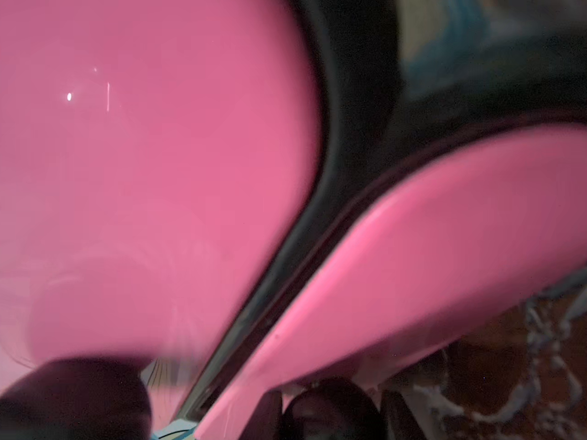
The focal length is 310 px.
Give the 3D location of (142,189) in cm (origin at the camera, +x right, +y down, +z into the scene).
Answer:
(-1.9, -0.3, 4.2)

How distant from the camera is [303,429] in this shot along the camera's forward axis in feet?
0.25

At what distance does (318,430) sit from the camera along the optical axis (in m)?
0.08

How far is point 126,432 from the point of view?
0.214 feet

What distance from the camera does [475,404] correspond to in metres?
0.08

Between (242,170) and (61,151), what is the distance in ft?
0.07

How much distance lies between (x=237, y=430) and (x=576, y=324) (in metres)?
0.12

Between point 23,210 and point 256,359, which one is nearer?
point 23,210

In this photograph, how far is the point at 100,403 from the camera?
0.06 metres

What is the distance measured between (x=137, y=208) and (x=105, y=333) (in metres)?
0.03

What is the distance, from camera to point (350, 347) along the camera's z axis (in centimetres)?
7.3

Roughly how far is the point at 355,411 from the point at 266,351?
0.03m

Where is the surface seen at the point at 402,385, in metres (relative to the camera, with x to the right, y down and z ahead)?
(0.039, 0.055, 0.104)

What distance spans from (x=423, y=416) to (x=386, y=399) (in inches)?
0.87

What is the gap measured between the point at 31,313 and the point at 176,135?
0.140ft

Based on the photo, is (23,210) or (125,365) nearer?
(23,210)

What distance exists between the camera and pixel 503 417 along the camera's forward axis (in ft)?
0.23

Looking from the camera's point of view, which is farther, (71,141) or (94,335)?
(94,335)

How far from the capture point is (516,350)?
0.232ft

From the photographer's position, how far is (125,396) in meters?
0.07

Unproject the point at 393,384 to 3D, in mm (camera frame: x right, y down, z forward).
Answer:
(38, 57, 108)
